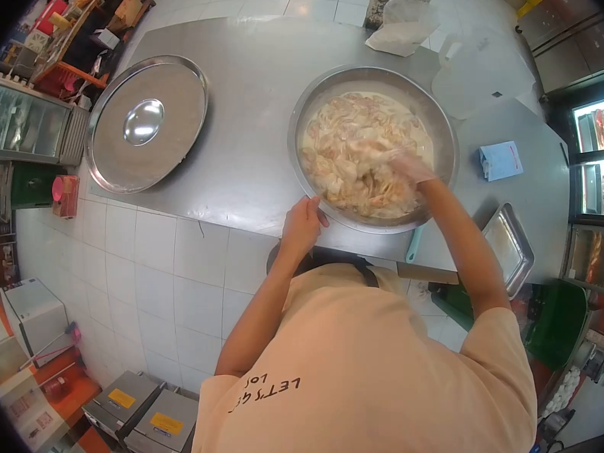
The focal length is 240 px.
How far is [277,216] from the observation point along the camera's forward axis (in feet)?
1.90

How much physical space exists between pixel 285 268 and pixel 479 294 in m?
0.33

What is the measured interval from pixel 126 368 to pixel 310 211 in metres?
2.38

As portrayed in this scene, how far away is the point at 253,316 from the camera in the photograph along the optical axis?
364 millimetres

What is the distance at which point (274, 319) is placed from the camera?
1.218 feet

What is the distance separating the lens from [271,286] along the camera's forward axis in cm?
37.6

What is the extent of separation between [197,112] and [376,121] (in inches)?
18.96

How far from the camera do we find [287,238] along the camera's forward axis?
40.0 cm

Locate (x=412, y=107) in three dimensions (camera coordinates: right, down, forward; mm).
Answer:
(270, -297, 480)

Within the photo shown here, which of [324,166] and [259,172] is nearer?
[324,166]

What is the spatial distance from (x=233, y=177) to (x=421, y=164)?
1.411 ft

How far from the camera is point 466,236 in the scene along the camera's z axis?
0.32 metres

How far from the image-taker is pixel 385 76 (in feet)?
1.41

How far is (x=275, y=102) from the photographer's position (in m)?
0.56

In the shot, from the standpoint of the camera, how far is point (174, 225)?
1400mm

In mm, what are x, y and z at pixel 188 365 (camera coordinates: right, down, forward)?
(-909, 1087, 1444)

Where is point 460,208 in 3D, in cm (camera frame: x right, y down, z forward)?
(26.6, -3.1, 32.9)

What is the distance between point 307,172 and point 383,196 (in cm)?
16.6

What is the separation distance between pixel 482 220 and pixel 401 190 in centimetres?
37.4
